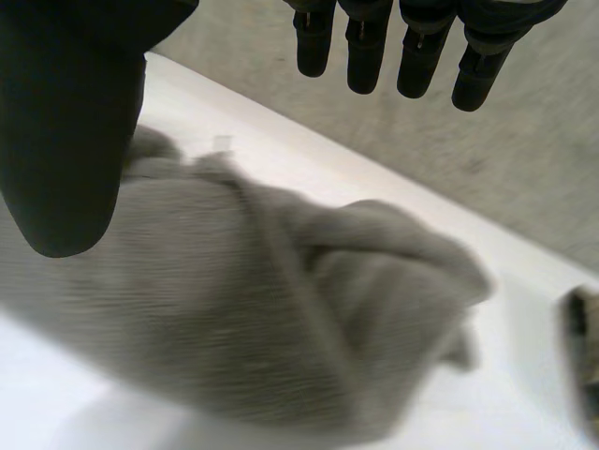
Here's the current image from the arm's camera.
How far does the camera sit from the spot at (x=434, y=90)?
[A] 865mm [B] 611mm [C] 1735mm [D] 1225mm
[B]
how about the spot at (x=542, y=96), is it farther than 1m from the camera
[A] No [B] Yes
[A]
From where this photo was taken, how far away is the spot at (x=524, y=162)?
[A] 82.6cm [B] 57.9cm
[B]
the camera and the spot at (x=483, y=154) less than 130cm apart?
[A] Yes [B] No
[A]
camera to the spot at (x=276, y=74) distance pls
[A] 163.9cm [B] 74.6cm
[B]
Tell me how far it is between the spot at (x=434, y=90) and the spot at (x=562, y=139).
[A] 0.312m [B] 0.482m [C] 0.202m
[C]
